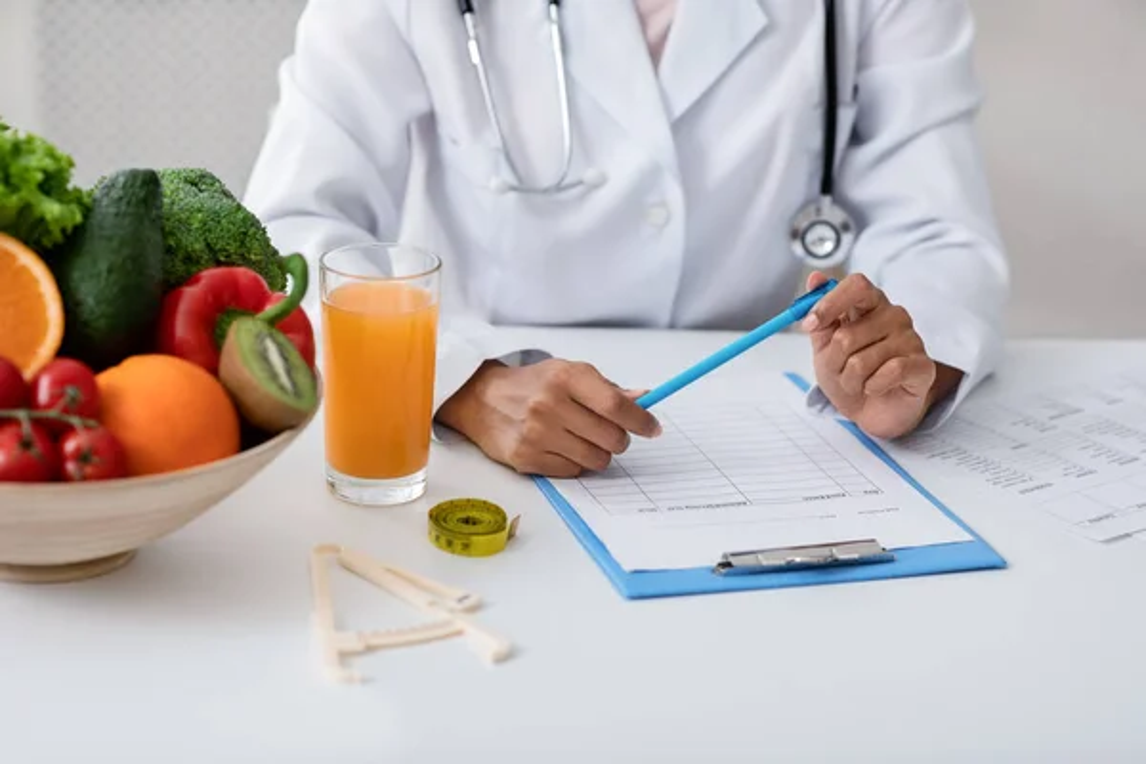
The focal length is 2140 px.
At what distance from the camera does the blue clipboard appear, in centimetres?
114.3
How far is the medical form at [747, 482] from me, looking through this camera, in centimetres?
126.1
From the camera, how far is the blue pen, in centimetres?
127.6
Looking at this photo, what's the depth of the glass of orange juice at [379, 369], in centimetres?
119.1
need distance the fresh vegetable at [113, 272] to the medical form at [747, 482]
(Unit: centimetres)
40.3
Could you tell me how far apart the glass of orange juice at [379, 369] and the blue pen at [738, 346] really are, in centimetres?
22.3
